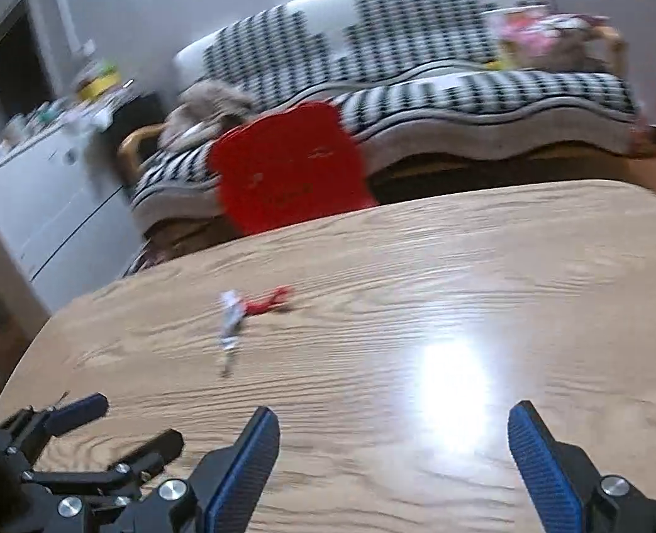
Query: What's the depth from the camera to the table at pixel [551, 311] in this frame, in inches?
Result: Roughly 11.6 in.
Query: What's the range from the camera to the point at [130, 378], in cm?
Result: Roughly 41.5 cm.
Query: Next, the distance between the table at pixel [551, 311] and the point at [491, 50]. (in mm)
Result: Roughly 1311 mm.
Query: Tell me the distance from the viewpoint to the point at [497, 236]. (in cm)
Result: Roughly 40.5 cm.
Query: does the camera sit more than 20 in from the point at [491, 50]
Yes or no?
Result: Yes.
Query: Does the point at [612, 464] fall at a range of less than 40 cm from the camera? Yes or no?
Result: Yes.
